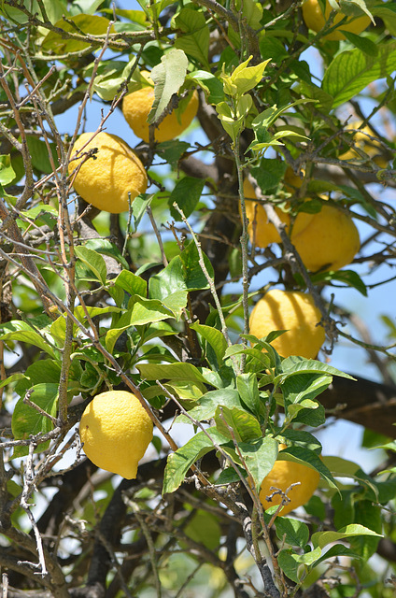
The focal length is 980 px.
how far away is the ripe lemon at [116, 432] from the camera in this shot
Report lengths in inches. No need to be exact. Number only.

39

how far away is the green leaf at [305, 368] from the camera in this shot
Report lengths in inches. No need to be exact. Number only.

38

how far away is the surface at [363, 52] from the camera in this shot
Report lengths in inches. No need to be exact. Number only.

46

how far away is the surface at [303, 303] from the camera in this shot
Report lengths in inches. No need to be exact. Number only.

48

how far away is the surface at [98, 370] from the camera in this shot
Report lengths in inches. No need to be exact. Number only.

41

